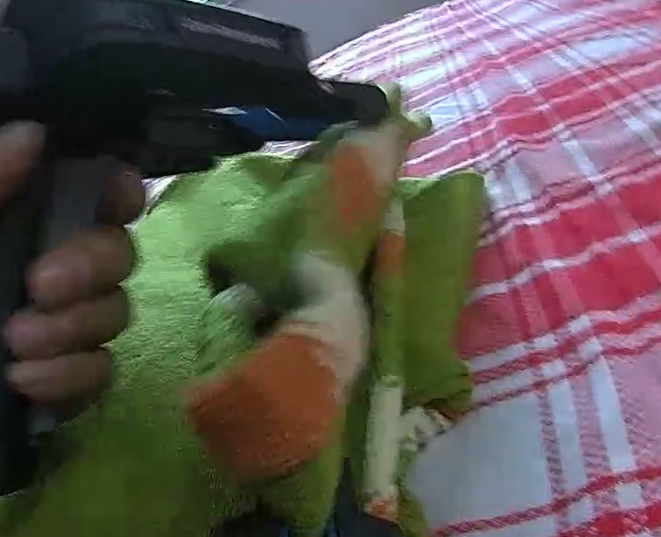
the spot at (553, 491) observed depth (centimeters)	12.9
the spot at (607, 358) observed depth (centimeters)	15.6
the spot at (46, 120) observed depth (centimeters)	12.8
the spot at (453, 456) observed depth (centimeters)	15.6
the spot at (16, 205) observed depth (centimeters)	13.6
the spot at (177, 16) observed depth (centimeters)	12.5
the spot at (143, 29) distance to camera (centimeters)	11.8
